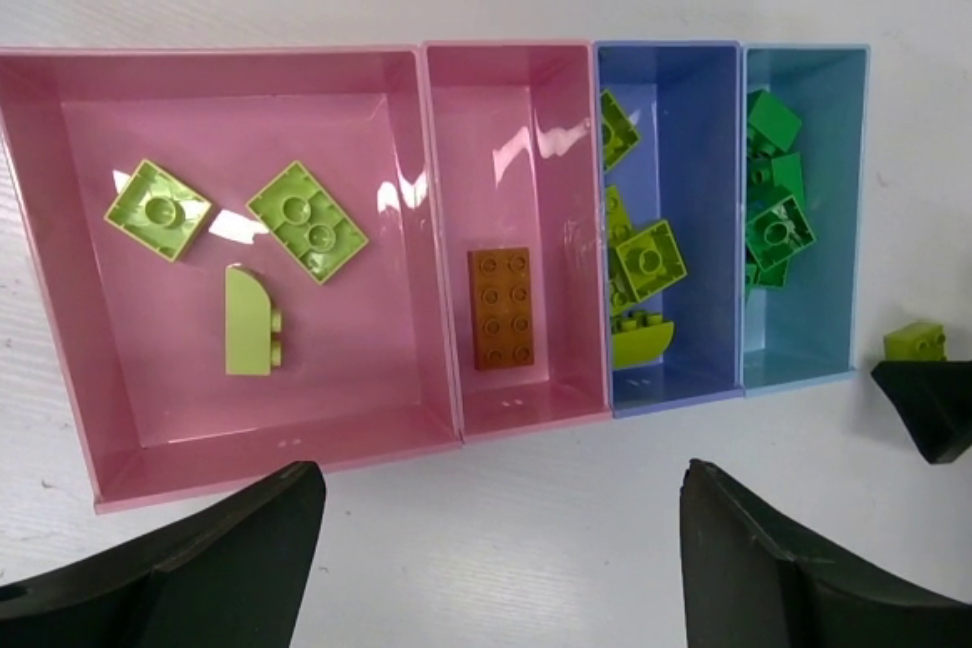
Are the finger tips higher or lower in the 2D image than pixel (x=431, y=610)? In the 2D image, the finger tips appear higher than pixel (x=431, y=610).
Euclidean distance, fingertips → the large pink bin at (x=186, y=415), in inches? 9.0 in away.
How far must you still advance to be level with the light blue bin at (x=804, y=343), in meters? Around 0.192 m to go.
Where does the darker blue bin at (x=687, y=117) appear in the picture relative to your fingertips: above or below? In the picture, the darker blue bin at (x=687, y=117) is above the fingertips.
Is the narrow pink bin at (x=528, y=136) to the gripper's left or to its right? Right, as far as I can tell.
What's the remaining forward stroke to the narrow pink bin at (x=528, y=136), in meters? Roughly 0.245 m.
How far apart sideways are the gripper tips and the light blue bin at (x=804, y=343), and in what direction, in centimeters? It comes to 18.1 cm to the right.
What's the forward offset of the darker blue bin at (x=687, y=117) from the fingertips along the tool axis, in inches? It's 9.8 in.
